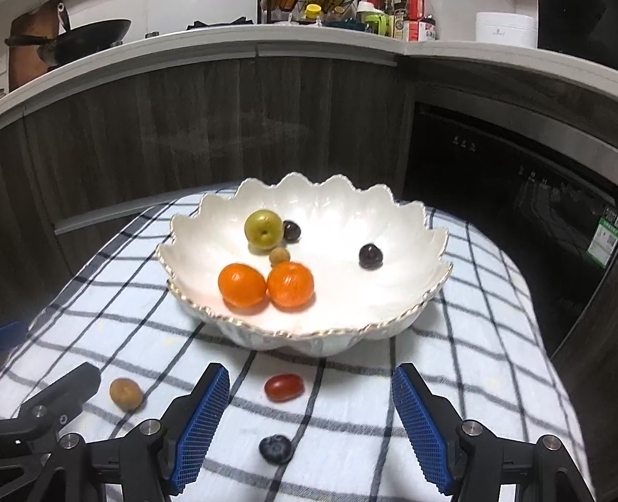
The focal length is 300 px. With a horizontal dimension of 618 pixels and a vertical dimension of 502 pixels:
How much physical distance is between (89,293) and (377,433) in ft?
1.136

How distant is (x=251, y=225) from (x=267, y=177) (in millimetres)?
436

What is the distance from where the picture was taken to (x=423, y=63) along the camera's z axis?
2.036ft

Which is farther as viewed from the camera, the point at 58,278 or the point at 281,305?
the point at 58,278

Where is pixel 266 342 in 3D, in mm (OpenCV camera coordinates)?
(-29, 62, 197)

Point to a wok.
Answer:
(87, 36)

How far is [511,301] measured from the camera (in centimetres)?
29.2

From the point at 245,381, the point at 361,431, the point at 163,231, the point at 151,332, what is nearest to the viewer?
the point at 361,431

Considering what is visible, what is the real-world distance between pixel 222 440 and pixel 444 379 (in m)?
0.180

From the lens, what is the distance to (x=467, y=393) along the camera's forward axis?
0.650ft

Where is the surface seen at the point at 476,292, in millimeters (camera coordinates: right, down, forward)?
(193, 44, 306)

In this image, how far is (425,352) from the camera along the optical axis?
0.787ft

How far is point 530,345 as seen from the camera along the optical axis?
0.232 m

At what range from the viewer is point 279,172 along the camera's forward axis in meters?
0.748

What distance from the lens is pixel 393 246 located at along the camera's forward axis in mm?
345

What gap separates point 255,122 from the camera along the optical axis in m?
0.661

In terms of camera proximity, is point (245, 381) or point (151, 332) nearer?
point (245, 381)

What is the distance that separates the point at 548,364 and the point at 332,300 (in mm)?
236
